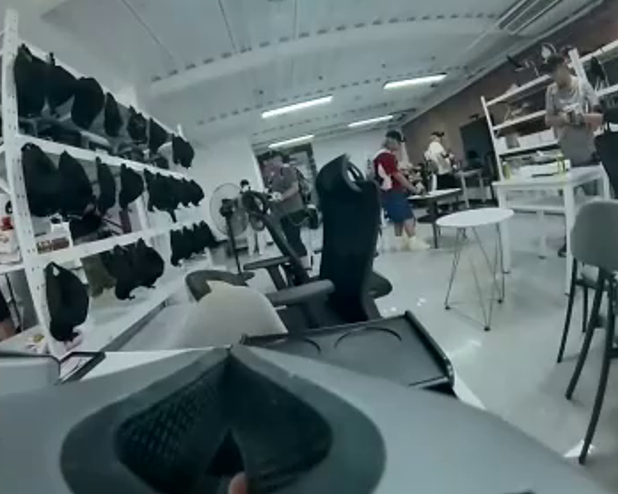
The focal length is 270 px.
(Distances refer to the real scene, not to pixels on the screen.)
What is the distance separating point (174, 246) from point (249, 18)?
2.310 m

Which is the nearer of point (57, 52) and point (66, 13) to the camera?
point (66, 13)

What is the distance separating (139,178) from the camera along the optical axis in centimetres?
117.9

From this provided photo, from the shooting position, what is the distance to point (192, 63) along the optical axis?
2479 millimetres

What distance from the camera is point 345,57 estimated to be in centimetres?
339.1

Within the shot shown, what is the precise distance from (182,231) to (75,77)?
123.7 centimetres

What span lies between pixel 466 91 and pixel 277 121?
364.0 centimetres

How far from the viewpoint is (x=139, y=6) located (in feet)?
4.430

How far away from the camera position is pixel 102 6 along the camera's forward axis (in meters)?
1.157

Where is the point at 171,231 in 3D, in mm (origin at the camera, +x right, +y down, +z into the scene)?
(-907, -90, 1626)

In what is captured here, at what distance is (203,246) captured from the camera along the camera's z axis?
223.3 centimetres

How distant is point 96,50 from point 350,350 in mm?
3040

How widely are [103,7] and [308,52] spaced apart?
2.277 metres

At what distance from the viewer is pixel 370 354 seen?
1.066 feet

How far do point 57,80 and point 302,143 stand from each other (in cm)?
445.7

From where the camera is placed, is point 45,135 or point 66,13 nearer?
point 45,135

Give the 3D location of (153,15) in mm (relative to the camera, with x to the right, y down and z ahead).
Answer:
(-1188, -1980, 1519)

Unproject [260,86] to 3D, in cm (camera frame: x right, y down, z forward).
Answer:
(-63.1, -242.0, 359.5)

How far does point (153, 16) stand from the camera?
5.037ft

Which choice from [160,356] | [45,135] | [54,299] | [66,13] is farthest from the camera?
[66,13]

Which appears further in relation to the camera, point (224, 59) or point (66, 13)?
point (224, 59)

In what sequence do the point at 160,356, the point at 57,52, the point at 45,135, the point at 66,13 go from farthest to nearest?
the point at 57,52
the point at 66,13
the point at 45,135
the point at 160,356

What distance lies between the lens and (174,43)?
201.8 centimetres
